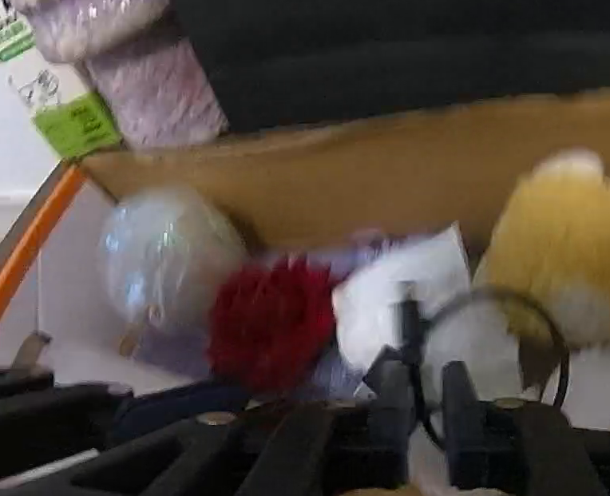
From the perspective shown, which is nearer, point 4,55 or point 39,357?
point 39,357

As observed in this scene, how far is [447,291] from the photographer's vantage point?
0.176 m

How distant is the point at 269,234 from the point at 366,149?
0.230 feet

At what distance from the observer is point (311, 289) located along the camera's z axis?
21.1 cm

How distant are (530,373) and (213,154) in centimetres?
14.6

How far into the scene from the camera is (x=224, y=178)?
24.1cm

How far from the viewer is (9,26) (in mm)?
366

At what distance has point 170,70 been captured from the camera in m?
0.335

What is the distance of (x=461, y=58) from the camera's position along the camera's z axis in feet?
0.757

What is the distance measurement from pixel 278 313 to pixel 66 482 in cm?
13.9

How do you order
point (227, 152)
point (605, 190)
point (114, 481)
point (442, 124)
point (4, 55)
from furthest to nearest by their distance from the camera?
point (4, 55)
point (227, 152)
point (442, 124)
point (605, 190)
point (114, 481)

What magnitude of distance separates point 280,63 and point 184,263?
0.371ft

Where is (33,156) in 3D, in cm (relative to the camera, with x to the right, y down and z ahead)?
(-35.9, -11.4, 71.4)

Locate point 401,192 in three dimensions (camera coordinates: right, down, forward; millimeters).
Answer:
(34, -20, 210)

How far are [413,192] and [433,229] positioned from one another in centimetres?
2.0

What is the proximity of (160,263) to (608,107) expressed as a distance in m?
0.165

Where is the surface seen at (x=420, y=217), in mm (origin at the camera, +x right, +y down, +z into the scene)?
(42, -11, 216)

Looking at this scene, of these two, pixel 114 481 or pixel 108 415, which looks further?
pixel 108 415

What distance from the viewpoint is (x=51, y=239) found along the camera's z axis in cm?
25.4

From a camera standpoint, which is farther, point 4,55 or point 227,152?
point 4,55

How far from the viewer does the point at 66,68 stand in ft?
1.273

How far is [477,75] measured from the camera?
23.3 centimetres

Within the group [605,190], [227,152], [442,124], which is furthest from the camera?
[227,152]
